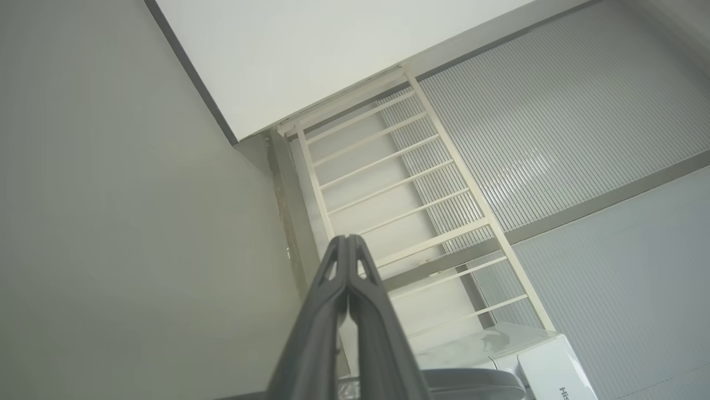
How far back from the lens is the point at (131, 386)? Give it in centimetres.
50.4
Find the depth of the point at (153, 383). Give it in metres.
0.548
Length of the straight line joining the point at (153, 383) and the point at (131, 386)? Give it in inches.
2.0
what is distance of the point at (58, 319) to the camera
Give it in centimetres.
44.5
